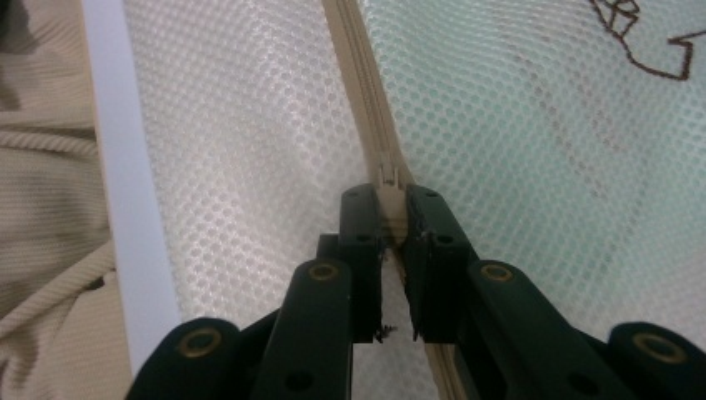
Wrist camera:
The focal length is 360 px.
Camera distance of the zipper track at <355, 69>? approx. 13.2 centimeters
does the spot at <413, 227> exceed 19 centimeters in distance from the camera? no
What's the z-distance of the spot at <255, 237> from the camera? approx. 13.0 centimeters
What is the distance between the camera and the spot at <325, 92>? approx. 13.5 centimeters
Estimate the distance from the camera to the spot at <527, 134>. approx. 14.1 centimeters
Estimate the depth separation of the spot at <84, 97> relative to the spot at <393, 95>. approx. 7.9 centimeters
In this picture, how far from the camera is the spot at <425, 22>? approx. 14.8 centimeters
